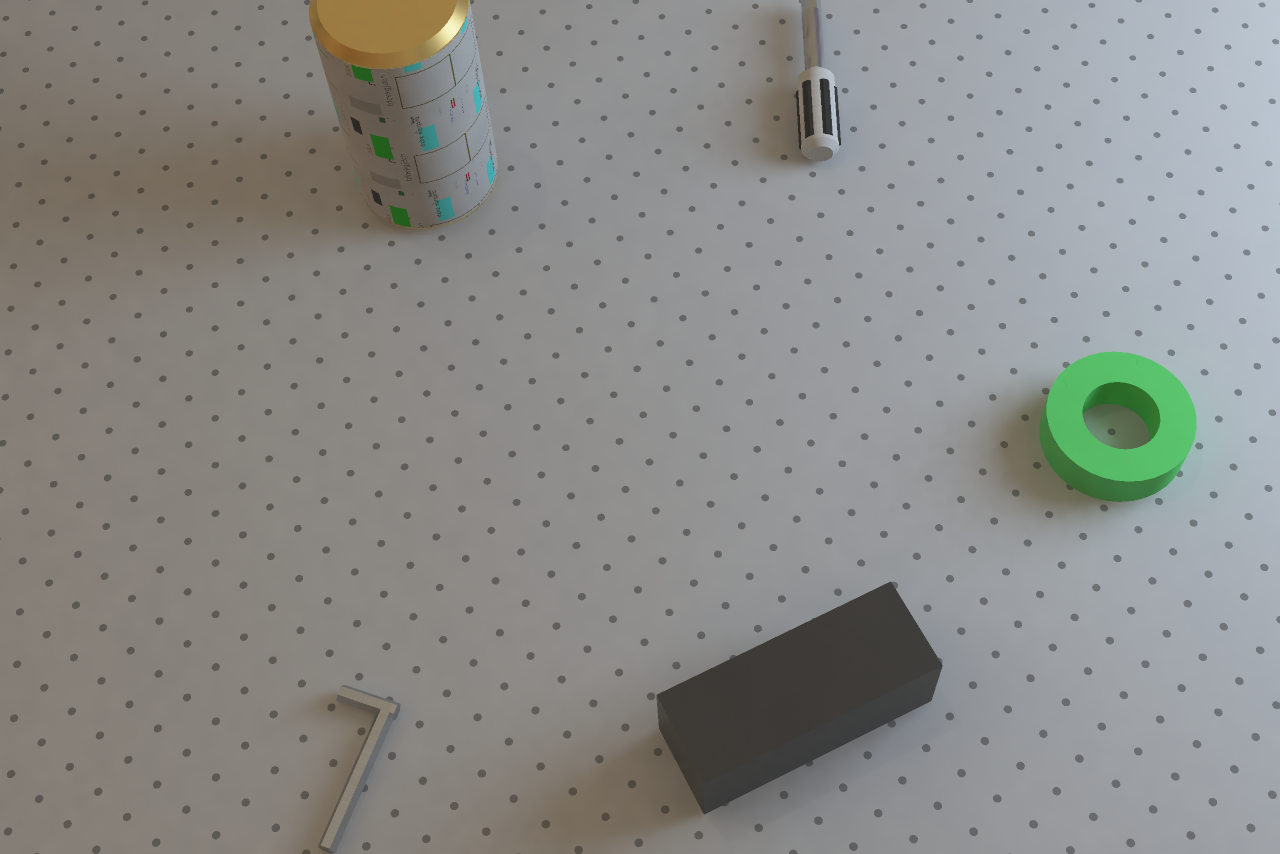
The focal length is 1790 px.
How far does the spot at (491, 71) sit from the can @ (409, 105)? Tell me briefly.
About 13.4 cm.
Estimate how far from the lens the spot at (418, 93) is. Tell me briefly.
Roughly 73.9 cm from the viewpoint.
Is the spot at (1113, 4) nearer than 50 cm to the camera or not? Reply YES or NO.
NO
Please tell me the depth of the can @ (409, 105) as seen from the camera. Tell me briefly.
About 74.4 cm from the camera.
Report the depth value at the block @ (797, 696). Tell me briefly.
Maybe 67.2 cm.
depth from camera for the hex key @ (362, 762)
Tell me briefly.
70.0 cm, roughly.
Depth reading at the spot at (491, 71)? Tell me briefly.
Approximately 86.9 cm.
